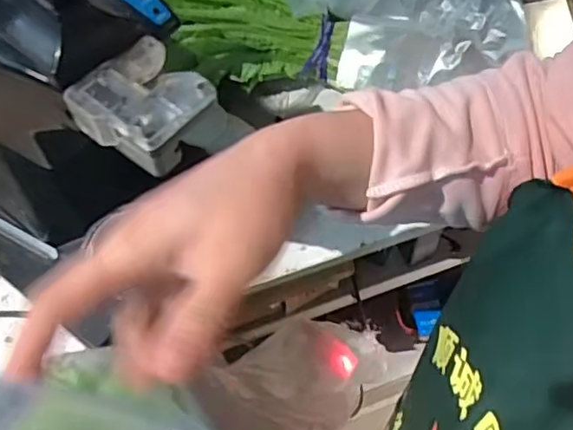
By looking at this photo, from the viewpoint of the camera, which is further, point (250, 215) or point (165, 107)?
point (165, 107)

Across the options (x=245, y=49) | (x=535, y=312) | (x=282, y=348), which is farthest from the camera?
(x=282, y=348)

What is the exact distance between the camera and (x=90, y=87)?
1.102 feet

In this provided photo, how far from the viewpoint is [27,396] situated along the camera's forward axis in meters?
0.245

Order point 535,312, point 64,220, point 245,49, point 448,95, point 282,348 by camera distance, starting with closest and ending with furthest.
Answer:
point 535,312
point 448,95
point 64,220
point 245,49
point 282,348

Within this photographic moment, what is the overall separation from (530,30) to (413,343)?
0.772 meters

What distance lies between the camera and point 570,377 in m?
0.224

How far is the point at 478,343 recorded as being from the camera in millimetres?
284

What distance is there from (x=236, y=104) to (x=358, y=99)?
42.9 cm

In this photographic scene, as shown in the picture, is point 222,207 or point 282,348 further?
point 282,348

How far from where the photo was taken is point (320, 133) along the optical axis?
11.39 inches

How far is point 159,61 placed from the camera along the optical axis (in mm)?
357

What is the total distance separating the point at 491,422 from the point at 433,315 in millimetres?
1021

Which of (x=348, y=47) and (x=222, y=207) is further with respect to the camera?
(x=348, y=47)

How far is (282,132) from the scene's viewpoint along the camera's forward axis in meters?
0.289

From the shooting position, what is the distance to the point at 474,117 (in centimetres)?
33.4

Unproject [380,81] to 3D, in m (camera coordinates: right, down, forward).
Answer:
(0.117, -0.168, 0.730)

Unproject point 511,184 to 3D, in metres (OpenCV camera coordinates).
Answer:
(0.132, -0.018, 0.338)

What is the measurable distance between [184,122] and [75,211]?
0.273 metres

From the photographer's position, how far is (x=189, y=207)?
26.3 cm

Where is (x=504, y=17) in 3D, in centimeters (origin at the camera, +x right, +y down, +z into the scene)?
(25.6, -23.3, 66.2)

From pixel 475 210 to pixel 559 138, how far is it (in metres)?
0.064

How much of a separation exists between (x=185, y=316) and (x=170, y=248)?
35 mm
